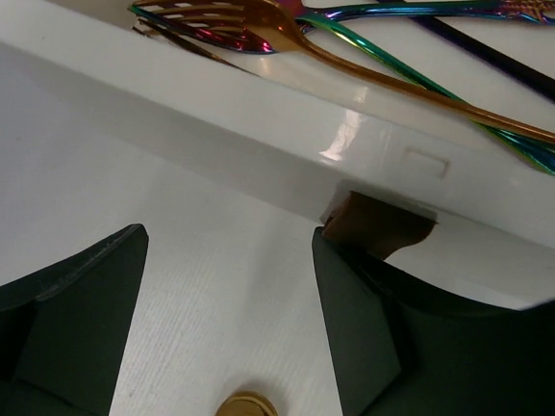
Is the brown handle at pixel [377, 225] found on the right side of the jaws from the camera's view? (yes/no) Yes
